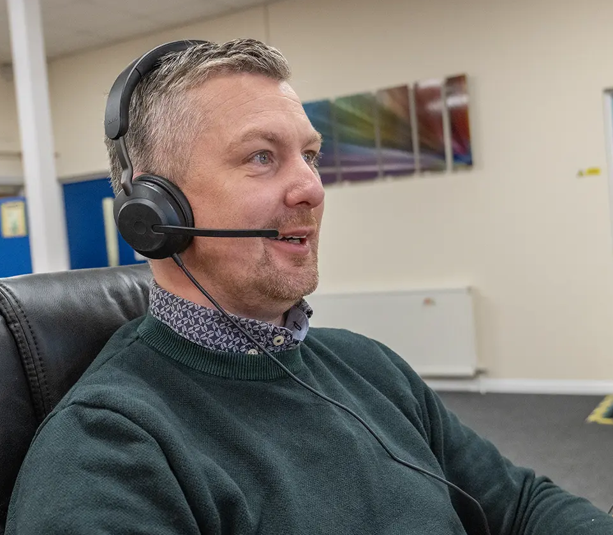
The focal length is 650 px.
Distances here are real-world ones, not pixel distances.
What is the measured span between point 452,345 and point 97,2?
3.15m

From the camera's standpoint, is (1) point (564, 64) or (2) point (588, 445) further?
(1) point (564, 64)

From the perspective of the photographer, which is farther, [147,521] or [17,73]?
[17,73]

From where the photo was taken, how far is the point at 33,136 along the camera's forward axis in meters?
3.02

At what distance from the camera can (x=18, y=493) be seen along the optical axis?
26.5 inches

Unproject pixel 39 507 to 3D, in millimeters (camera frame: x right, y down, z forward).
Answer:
(-251, 225, 610)

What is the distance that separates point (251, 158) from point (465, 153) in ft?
10.8

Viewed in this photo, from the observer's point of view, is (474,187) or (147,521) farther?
(474,187)

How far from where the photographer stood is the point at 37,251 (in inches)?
121

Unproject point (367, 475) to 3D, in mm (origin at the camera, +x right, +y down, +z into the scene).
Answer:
(78, 264, 827)

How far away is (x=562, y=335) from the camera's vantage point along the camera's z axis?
3904 millimetres

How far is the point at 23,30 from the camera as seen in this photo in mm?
3052

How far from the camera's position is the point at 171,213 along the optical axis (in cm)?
88

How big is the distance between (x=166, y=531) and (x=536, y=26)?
3.85 meters

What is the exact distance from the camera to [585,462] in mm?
2817

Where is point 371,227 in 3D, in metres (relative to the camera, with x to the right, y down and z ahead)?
(0.43, -0.26, 4.32)

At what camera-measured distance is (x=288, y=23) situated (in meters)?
4.37

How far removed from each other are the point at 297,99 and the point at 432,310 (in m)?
3.29

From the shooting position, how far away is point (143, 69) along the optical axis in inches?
36.9

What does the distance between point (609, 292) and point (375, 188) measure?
1546 millimetres

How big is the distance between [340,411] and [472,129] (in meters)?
3.42

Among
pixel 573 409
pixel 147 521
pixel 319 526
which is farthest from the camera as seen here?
pixel 573 409

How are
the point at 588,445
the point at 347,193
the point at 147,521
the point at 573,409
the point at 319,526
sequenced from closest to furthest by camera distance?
the point at 147,521 → the point at 319,526 → the point at 588,445 → the point at 573,409 → the point at 347,193
